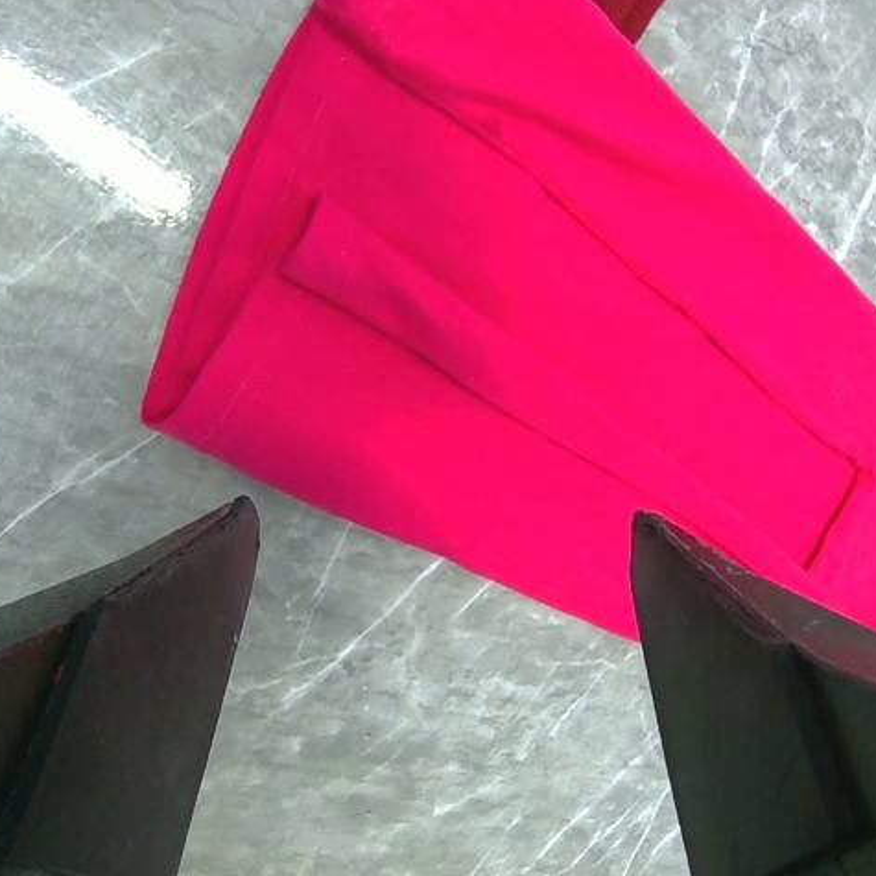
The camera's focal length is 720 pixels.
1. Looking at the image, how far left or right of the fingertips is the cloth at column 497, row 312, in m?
Right by 0.015 m
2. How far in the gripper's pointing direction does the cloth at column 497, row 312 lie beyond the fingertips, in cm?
16.3 cm
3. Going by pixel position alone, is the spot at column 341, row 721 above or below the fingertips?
Below
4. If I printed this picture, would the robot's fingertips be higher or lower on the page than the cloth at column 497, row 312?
Lower
